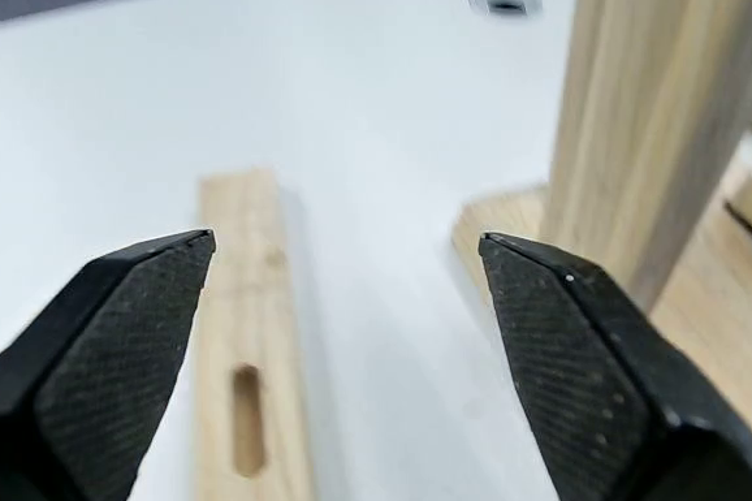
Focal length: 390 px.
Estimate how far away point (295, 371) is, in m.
0.138
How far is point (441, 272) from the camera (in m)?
0.170
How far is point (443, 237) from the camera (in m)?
0.180
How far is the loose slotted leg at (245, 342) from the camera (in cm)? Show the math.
True size ≈ 3.5 cm
Edges: (197, 343), (295, 342)
Size in the image = √((295 − 197)² + (343 − 342)²) = 98 px
Depth = focal length × true size ÷ size in the image = 390 × 3.5 ÷ 98 = 13.9 cm
